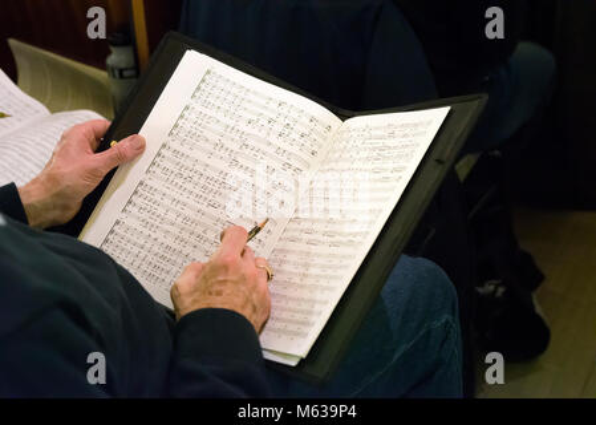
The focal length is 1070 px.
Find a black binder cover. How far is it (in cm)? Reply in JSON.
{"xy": [392, 227], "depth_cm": 134.6}
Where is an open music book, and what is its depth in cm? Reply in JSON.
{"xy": [258, 181], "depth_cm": 144.6}
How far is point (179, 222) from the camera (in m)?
1.441
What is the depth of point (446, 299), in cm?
145.9
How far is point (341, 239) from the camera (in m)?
1.363
